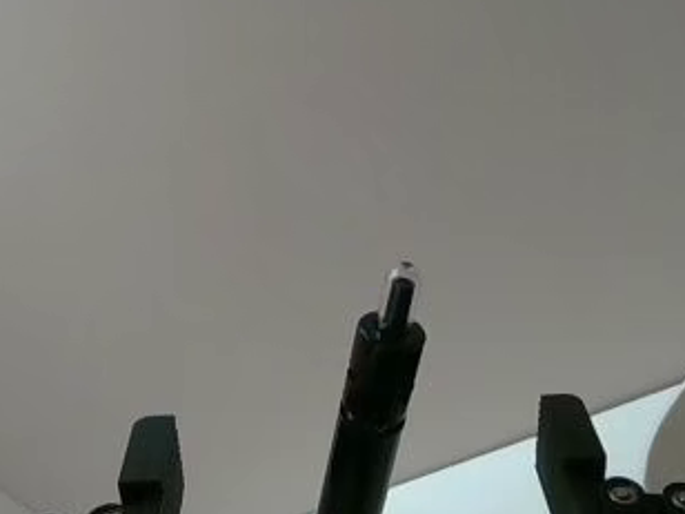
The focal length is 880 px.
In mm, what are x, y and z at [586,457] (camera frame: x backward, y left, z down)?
(-158, -43, 35)

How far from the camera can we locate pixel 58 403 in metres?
0.727

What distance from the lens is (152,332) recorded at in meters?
0.611

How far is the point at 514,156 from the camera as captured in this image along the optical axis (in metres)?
0.420

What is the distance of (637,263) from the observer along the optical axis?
0.438 meters

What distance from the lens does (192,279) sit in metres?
0.560

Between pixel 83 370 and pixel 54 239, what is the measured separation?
14.0 cm

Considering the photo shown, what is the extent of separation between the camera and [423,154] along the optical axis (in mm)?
437

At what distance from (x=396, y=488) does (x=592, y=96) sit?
1.133 ft

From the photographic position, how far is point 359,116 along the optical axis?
0.435 meters

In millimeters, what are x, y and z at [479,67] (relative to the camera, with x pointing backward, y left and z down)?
(-393, -62, -86)

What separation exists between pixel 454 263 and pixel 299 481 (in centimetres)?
27.4

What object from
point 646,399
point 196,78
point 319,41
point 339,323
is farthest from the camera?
point 339,323

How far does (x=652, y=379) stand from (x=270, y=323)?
0.758 feet

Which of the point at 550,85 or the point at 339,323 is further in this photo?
the point at 339,323

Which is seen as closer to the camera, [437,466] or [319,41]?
[319,41]

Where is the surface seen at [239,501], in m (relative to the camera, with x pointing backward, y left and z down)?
(-0.730, 0.084, 0.198)

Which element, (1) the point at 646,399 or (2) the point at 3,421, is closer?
(1) the point at 646,399

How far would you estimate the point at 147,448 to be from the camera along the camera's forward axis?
0.529ft

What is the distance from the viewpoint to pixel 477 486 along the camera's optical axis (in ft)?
1.838

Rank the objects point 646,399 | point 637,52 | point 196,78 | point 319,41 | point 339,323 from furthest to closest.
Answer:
1. point 339,323
2. point 646,399
3. point 196,78
4. point 319,41
5. point 637,52

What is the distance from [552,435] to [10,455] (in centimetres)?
76.2

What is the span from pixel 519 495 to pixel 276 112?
26.3 centimetres
